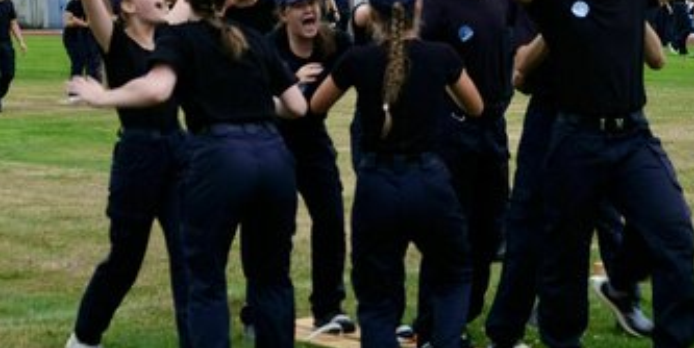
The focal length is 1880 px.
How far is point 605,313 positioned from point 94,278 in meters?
3.06

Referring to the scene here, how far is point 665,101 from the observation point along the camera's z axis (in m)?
27.1

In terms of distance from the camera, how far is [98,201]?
53.5 feet

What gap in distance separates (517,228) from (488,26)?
1025mm

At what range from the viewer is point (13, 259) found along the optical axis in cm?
1307

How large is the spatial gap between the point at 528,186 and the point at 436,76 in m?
1.40

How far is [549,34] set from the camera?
27.9 feet

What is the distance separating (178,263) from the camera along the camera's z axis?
8991 mm

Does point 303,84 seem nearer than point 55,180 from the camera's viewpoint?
Yes

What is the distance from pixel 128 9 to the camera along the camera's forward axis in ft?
30.0

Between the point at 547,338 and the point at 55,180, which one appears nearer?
the point at 547,338

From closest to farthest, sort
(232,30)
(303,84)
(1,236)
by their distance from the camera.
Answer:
(232,30), (303,84), (1,236)

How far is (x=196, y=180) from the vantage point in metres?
7.86

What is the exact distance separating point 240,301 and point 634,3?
12.3 ft

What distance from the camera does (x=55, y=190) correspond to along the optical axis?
17.1 meters

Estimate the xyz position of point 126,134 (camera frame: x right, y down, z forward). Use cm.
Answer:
(-107, -19, 910)

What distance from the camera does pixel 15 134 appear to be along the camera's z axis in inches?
911

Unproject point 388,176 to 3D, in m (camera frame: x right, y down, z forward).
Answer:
(0.18, 0.01, 8.06)

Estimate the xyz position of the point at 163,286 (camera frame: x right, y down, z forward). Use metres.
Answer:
(-1.16, 0.71, 11.93)

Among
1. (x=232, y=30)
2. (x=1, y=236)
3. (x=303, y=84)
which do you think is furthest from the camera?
(x=1, y=236)

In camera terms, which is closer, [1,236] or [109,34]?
[109,34]

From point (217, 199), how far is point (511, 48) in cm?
234

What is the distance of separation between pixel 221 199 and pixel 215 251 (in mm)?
237
